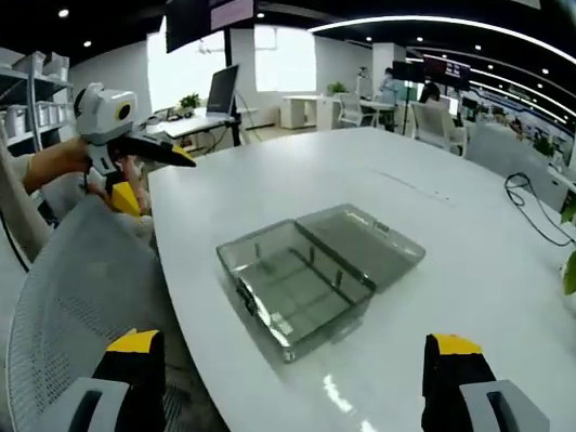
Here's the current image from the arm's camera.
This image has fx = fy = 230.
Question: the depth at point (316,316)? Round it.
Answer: 23 centimetres

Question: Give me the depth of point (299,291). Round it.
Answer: 27 centimetres

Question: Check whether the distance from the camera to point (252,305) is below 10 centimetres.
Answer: No

